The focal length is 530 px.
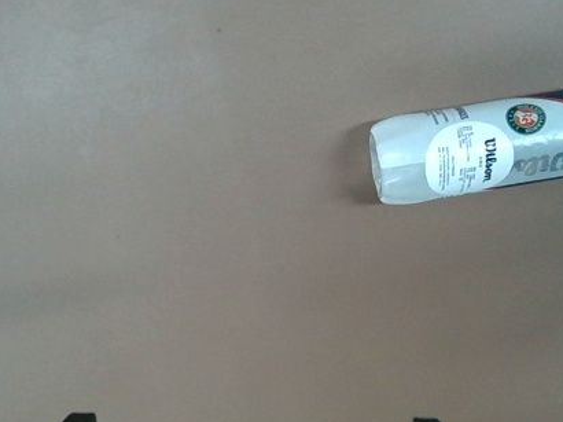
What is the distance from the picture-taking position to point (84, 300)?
543mm

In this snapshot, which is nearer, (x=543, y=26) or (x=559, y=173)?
(x=559, y=173)

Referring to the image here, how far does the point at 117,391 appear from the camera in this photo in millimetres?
573

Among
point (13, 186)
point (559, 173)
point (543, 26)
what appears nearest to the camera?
point (559, 173)

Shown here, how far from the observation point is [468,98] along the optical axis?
47.9 centimetres

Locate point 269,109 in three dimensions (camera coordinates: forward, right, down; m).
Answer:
(0.486, -0.010, -0.091)

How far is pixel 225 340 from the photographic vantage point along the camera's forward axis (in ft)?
1.809

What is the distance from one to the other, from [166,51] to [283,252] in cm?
21.2

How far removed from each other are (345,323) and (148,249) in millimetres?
212

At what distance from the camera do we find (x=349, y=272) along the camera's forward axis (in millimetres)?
527

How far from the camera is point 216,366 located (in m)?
0.560

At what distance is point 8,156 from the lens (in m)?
0.504

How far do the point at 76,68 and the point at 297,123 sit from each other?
0.202m

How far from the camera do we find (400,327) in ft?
1.778

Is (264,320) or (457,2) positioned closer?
(457,2)

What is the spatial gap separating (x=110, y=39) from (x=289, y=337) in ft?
1.083

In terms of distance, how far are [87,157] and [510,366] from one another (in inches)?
18.83

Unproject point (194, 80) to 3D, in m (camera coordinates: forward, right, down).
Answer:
(0.481, -0.077, -0.115)

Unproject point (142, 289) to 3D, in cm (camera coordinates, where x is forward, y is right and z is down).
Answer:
(53.8, -14.1, 8.0)

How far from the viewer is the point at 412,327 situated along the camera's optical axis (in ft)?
1.777

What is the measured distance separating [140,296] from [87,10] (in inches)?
10.61

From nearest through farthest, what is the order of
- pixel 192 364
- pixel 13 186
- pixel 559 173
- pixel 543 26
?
pixel 559 173 < pixel 543 26 < pixel 13 186 < pixel 192 364
